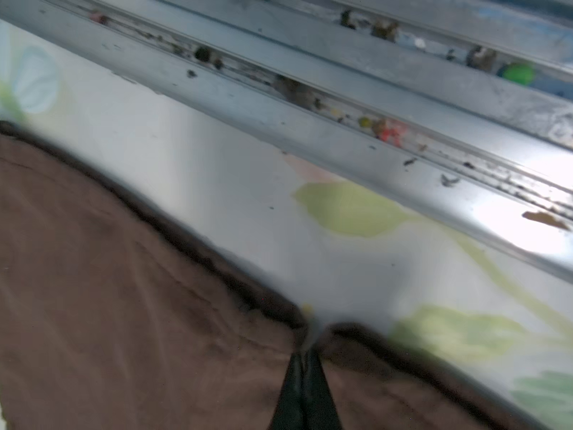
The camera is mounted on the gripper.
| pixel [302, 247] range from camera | 9.7 cm |
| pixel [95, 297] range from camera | 14.2 cm |
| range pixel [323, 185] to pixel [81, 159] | 13.5 cm |
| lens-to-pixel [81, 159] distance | 13.9 cm |
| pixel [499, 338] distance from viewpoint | 7.5 cm |
